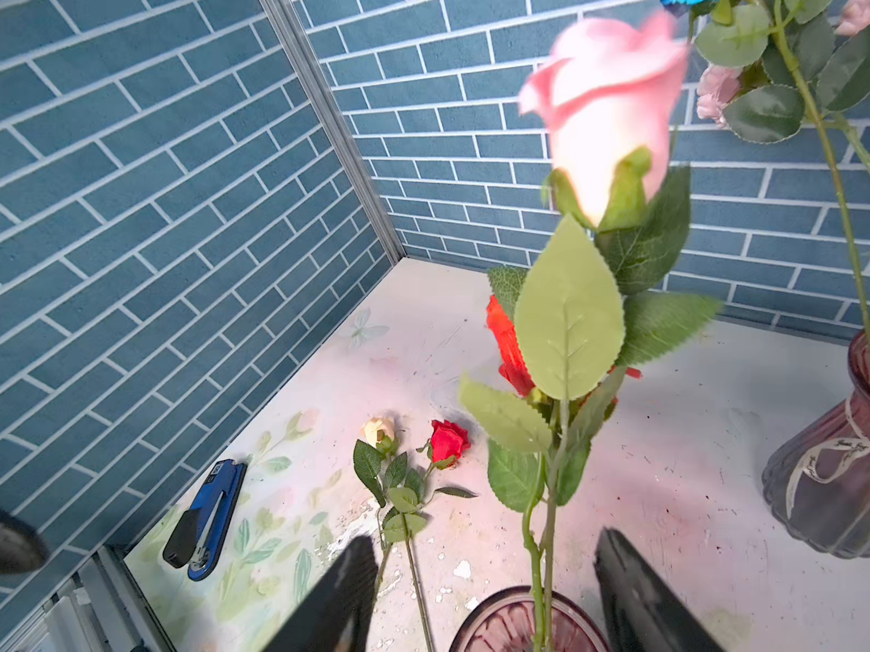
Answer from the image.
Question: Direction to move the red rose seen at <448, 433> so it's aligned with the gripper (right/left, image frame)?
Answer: Right.

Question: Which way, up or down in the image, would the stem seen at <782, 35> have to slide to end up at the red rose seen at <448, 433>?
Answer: Down.

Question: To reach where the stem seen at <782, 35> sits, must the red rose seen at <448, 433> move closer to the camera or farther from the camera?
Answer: Closer.

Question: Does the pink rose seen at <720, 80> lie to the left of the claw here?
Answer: No.

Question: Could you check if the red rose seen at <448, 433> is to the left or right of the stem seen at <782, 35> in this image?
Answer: Left.

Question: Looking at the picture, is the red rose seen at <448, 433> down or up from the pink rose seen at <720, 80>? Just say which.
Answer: Down.

